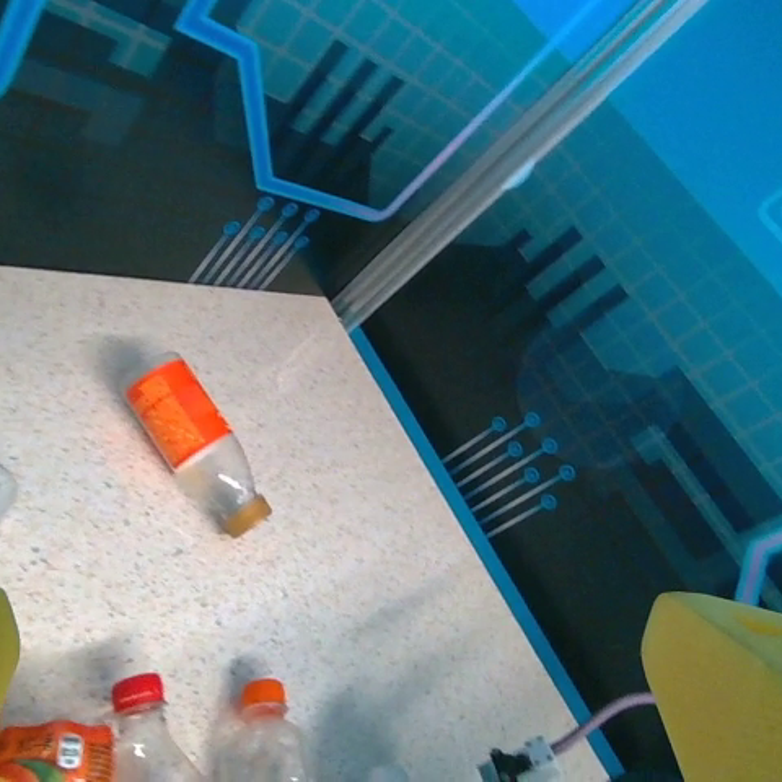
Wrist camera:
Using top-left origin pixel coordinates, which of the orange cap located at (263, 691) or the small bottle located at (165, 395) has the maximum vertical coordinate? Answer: The orange cap
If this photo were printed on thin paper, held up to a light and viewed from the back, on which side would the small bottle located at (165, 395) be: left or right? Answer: Right
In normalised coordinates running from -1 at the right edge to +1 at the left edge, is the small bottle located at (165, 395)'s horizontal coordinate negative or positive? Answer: Positive
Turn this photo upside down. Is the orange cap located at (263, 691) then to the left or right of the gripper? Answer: Right
